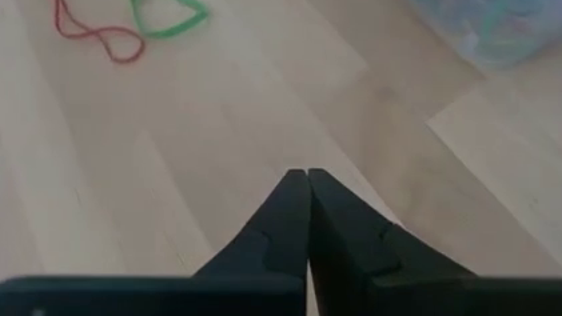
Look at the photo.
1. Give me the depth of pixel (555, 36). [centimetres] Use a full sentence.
Seen from the camera, pixel (555, 36) lies at a depth of 26.2 centimetres.
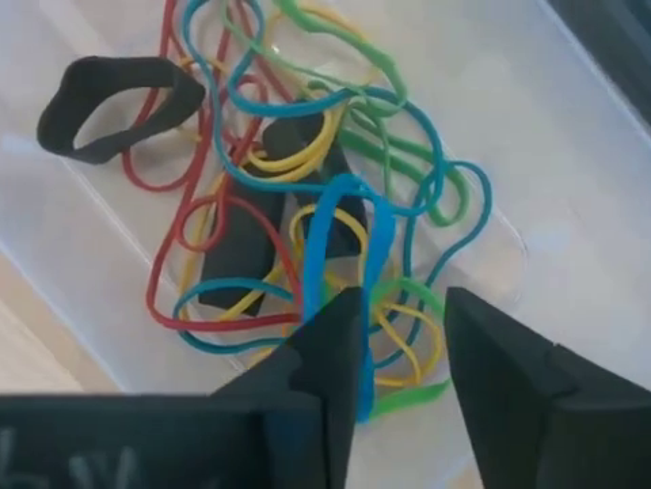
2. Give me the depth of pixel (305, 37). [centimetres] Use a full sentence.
Seen from the camera, pixel (305, 37) lies at a depth of 17.3 centimetres.
